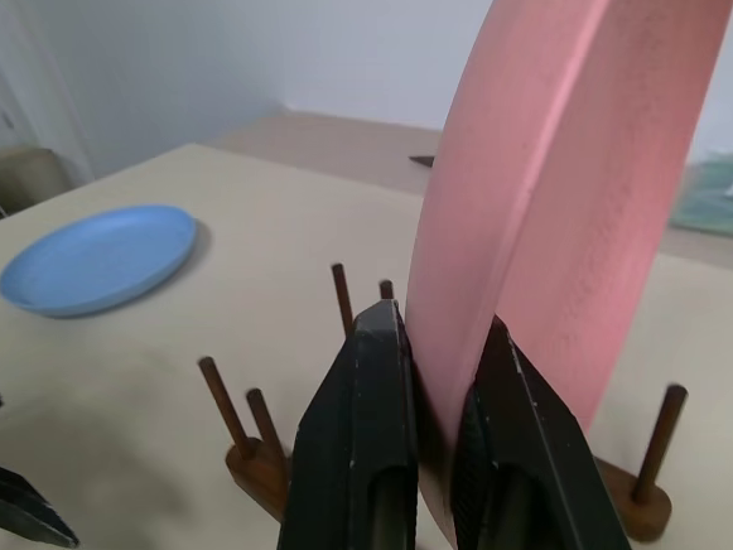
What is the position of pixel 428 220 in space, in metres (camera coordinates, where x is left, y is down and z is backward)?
(-0.009, -0.008, -0.072)

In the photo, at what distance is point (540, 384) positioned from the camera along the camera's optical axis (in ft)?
0.213

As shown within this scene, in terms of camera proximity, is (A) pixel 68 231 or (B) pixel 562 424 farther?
(A) pixel 68 231

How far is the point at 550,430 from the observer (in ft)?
0.197

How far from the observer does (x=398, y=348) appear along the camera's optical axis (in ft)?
0.228

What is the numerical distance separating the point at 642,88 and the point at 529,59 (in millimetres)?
125

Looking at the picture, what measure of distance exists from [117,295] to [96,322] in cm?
3.1

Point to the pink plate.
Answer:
(568, 165)

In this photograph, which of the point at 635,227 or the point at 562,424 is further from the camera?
the point at 635,227

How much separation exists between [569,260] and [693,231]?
13.29 inches

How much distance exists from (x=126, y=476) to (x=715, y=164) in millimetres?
595

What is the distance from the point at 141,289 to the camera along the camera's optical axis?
46.1cm

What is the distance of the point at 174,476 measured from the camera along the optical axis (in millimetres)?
300

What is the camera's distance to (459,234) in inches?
2.51

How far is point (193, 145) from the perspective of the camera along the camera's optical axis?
32.72 inches

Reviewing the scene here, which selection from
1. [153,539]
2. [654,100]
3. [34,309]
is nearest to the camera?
[654,100]

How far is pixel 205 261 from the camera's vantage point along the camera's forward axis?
20.09 inches

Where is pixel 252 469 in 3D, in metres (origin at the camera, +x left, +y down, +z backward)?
(0.063, 0.108, -0.274)
